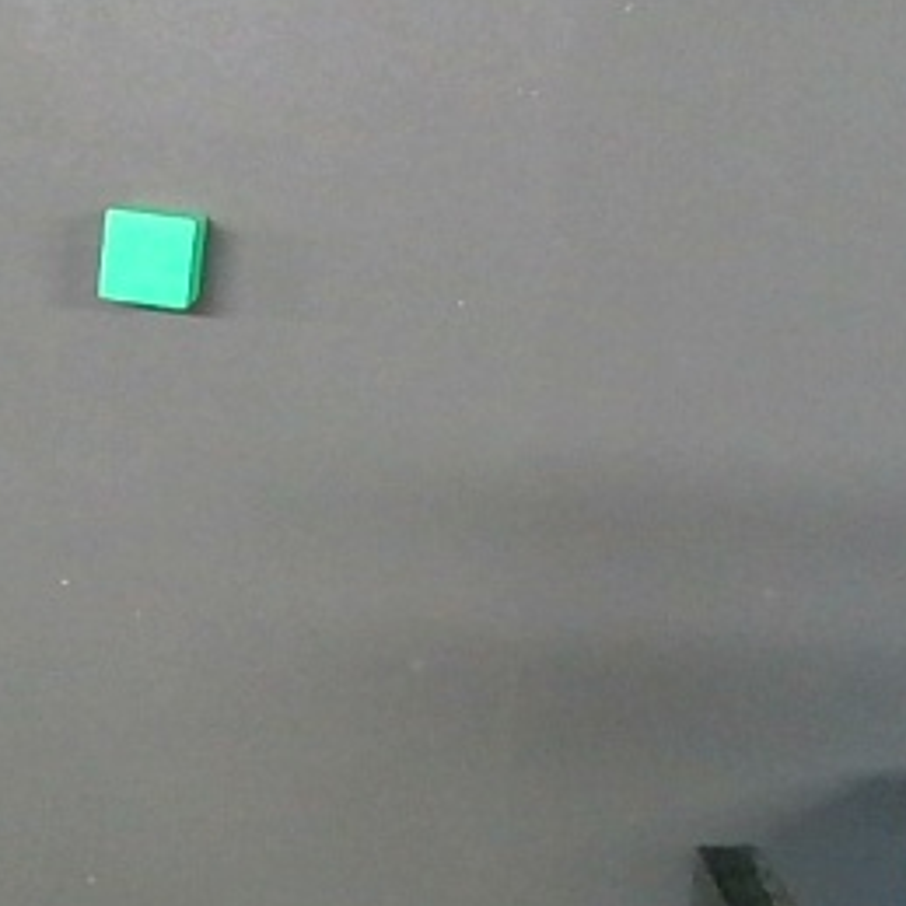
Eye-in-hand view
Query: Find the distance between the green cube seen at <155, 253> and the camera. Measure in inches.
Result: 21.1 in.
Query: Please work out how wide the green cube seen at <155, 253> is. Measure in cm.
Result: 3.9 cm.
